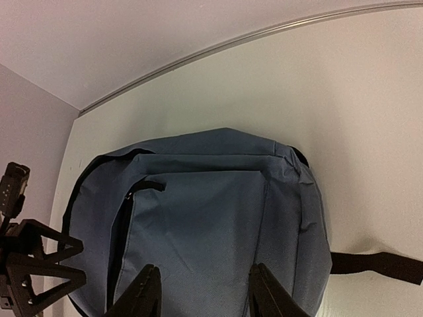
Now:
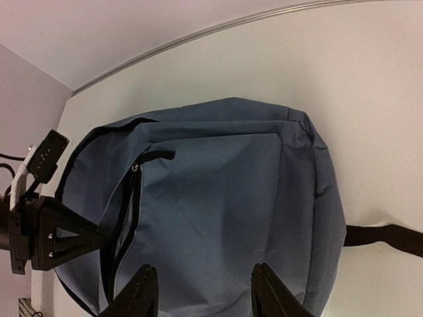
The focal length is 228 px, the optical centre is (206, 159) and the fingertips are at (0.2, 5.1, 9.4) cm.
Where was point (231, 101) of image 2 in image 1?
[224, 132]
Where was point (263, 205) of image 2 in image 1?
[246, 241]
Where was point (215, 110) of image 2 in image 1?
[208, 142]
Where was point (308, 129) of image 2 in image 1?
[294, 165]
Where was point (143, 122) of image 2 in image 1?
[140, 153]
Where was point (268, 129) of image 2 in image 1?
[254, 164]
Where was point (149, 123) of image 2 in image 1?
[146, 155]
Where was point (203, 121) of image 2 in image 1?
[196, 153]
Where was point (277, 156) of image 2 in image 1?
[260, 194]
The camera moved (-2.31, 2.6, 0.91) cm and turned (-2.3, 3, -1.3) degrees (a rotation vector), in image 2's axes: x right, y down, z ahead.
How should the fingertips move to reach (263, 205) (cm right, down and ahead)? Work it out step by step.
Same point in image 1: (246, 241)
Lens distortion: small
With the camera's turn undone = (246, 241) rotated by (2.3, -3, 1.3) degrees = (232, 231)
Parallax in x = 232 - 263 = -31 px
Pixels from centre = 232 - 206 = 26 px
Depth = (focal length × move right - pixels from centre × move ahead) / parallax = (228 × (-2.31) - 26 × 0.91) / (-31) = (-526.68 - 23.66) / (-31) = -550.34 / (-31) = 17.8 cm
Right of the camera ≈ 4.6 cm
Down from the camera ≈ 3.8 cm
From the fingertips = (right, down, depth) - fingertips = (4.6, 3.8, 17.8) - (0.2, 5.1, 9.4) = (4.4, -1.3, 8.4) cm
Between the fingers? no
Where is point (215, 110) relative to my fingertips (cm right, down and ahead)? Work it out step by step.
Same point in image 1: (208, 142)
Lens distortion: small
With the camera's turn undone = (208, 142) rotated by (2.3, -3, 1.3) degrees = (197, 133)
Parallax in y = 133 - 110 = 23 px
Pixels from centre = 133 - 159 = -26 px
Depth = (focal length × move down - pixels from centre × move ahead) / parallax = (228 × 2.6 - (-26) × 0.91) / 23 = (592.8 - (-23.66)) / 23 = 616.46 / 23 = 26.8 cm
Right of the camera = (x - centre x) × depth / focal length = (215 - 206) × 26.8 / 228 = 1.1 cm
Down from the camera = (y - centre y) × depth / focal length = (110 - 159) × 26.8 / 228 = -5.8 cm
From the fingertips = (right, down, depth) - fingertips = (1.1, -5.8, 26.8) - (0.2, 5.1, 9.4) = (0.9, -10.9, 17.4) cm
Between the fingers? no
